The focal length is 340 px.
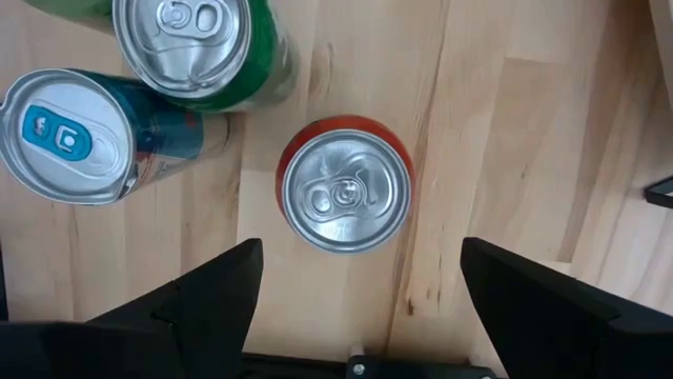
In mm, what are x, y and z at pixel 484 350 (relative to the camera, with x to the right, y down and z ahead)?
(129, 138, 294)

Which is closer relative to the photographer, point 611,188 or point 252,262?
point 252,262

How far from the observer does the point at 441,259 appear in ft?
0.909

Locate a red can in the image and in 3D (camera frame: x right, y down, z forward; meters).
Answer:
[346,195], at (0.004, 0.002, 0.141)

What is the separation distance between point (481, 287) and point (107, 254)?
11.52 inches

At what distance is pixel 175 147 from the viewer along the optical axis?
0.161 m

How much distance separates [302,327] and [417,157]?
0.171 m

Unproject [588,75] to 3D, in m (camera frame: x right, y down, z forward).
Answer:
(0.185, -0.085, 0.248)

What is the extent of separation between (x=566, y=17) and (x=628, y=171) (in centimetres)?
12.7

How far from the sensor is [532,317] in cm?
7.4

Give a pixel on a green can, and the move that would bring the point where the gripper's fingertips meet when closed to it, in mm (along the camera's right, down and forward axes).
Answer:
(201, 43), offset (-60, -72, 15)

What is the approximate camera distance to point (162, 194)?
10.48 inches

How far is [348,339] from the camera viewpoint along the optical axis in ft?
0.959

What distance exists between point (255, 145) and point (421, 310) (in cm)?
19.1

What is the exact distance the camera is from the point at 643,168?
0.262 metres

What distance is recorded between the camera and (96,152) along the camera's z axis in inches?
5.05

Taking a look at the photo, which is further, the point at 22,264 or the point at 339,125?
the point at 22,264

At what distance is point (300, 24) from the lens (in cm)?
24.0

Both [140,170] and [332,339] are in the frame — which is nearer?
[140,170]

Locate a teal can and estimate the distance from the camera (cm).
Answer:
(74, 131), 12.6 cm
